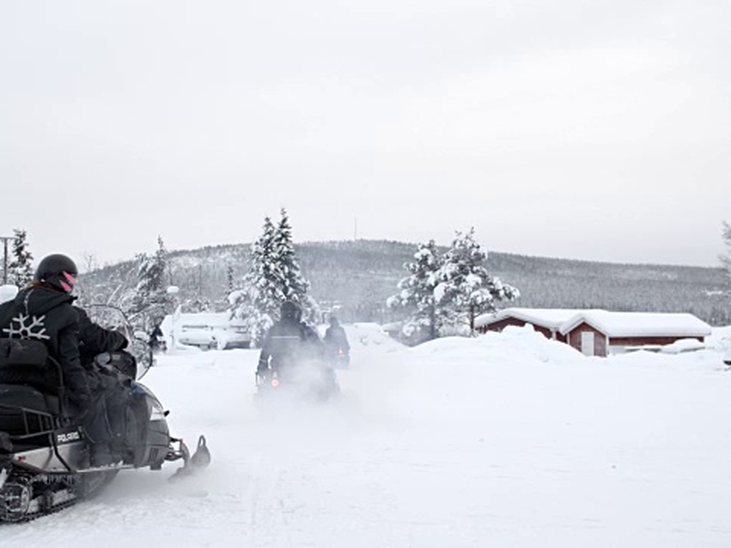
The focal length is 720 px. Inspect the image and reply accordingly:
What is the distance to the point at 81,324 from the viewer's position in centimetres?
568

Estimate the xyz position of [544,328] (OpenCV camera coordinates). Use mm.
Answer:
(15347, 4657, 62913)

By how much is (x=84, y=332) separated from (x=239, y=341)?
54.9 m

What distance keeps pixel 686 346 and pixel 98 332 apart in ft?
164

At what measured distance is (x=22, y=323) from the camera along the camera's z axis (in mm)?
5382

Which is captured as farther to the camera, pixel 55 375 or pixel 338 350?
pixel 338 350

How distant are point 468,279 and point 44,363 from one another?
5058 cm

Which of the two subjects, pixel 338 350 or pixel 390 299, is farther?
pixel 390 299

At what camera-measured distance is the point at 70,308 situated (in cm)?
552

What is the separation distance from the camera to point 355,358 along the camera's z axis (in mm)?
23205

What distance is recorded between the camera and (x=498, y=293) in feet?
186

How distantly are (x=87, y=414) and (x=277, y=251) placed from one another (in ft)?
159

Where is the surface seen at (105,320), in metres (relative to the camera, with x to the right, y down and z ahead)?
(-2.52, 0.45, 6.88)

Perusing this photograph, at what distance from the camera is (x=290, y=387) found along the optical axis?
11140mm

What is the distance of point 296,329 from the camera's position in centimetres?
1164

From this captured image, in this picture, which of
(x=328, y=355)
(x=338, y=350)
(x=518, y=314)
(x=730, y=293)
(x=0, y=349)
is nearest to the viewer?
(x=0, y=349)

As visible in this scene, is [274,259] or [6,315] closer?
[6,315]

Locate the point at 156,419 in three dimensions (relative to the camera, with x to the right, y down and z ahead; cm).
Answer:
(-193, 134, 656)

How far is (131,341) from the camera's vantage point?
21.6 feet

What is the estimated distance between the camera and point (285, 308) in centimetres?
1198

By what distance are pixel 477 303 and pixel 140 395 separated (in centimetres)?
4883

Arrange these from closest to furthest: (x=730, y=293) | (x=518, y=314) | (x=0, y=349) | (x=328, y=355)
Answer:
(x=0, y=349), (x=328, y=355), (x=730, y=293), (x=518, y=314)

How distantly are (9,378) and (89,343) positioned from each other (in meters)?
0.65
